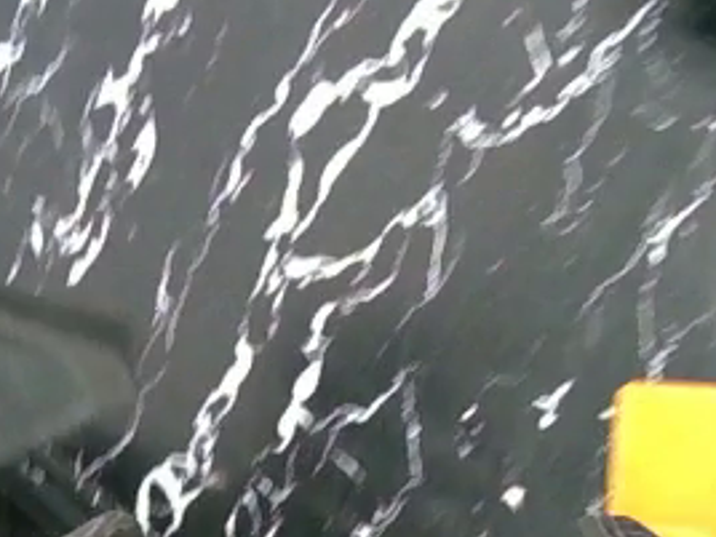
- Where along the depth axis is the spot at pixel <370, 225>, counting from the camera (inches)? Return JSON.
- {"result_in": 16.0}
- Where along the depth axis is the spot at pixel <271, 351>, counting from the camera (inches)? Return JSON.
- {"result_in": 16.5}
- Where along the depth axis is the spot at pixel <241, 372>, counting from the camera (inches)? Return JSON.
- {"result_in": 16.7}
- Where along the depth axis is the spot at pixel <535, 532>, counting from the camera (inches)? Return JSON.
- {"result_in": 13.5}
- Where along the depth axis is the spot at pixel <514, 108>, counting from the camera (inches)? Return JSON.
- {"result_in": 15.2}
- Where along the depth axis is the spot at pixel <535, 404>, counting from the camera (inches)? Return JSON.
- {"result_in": 14.0}
